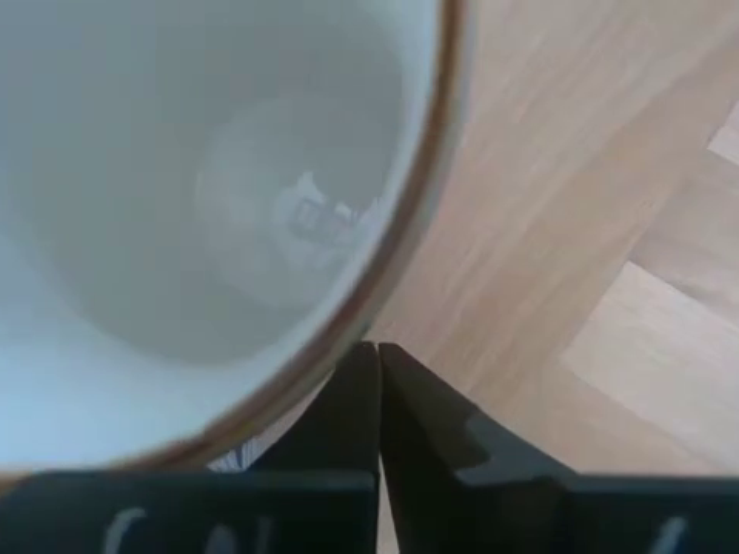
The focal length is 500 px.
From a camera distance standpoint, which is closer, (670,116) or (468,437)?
(468,437)

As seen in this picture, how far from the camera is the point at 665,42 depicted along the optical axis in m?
0.157

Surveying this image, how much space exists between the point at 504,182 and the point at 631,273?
0.070 meters

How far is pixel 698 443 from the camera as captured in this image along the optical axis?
190mm

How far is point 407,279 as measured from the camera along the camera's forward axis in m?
0.165

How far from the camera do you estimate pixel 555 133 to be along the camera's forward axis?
0.160 meters

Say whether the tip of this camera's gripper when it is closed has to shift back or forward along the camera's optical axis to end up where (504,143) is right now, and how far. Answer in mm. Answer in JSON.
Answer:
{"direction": "forward", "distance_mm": 52}

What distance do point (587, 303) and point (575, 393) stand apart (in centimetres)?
3.4

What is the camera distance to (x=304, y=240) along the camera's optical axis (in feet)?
0.569

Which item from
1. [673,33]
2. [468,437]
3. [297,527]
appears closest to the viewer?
[297,527]

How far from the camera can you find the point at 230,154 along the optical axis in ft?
0.565

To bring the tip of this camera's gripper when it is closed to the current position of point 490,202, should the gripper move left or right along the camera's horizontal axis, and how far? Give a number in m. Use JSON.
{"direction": "right", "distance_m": 0.037}

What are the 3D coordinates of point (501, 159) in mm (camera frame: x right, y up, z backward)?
(41, 37, -162)

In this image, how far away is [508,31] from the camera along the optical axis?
161mm

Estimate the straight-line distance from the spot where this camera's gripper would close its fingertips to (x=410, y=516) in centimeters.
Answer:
4.0

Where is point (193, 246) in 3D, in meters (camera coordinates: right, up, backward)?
(-0.062, 0.011, -0.170)

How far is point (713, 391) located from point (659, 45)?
12.2 centimetres

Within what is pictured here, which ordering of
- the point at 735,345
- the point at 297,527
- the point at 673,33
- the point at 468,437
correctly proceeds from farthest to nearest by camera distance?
the point at 735,345
the point at 673,33
the point at 468,437
the point at 297,527

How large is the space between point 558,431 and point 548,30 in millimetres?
142

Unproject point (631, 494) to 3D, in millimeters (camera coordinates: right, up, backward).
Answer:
(18, -15, -35)

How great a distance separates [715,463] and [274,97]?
0.205 metres

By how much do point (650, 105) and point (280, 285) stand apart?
130 mm

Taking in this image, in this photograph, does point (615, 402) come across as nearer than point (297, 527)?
No

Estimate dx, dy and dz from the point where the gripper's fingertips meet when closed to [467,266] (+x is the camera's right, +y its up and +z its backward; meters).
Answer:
(0.030, 0.022, -0.053)

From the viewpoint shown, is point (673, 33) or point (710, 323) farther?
point (710, 323)

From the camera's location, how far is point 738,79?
191 millimetres

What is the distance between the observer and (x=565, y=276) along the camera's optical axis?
160mm
